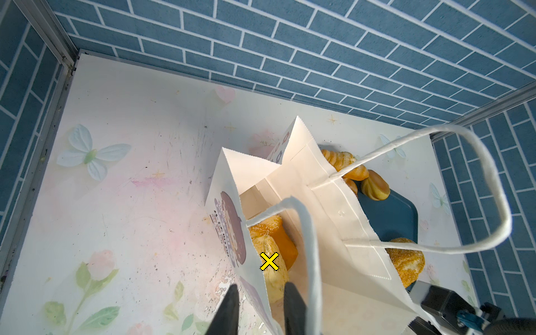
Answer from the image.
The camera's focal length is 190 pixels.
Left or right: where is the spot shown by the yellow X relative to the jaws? Right, that's it.
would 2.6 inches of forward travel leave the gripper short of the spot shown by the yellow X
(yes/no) yes
